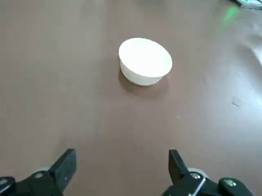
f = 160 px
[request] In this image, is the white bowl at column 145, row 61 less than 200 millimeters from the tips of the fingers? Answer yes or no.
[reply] no
